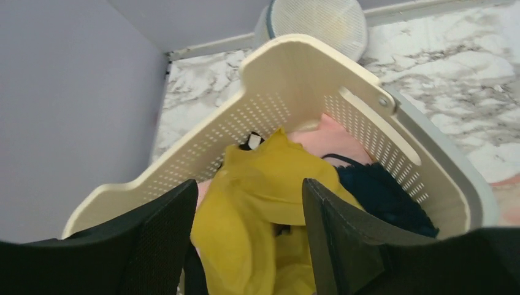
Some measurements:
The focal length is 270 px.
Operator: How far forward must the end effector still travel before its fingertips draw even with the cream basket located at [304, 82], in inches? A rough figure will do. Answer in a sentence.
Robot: It's 8 inches.
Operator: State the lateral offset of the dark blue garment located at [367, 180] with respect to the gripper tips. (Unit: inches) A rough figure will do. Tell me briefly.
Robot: Best guess: 6 inches right.
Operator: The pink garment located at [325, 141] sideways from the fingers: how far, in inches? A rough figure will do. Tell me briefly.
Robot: From here, 4 inches right.
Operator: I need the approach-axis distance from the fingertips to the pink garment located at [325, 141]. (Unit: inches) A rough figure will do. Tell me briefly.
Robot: Around 7 inches forward.
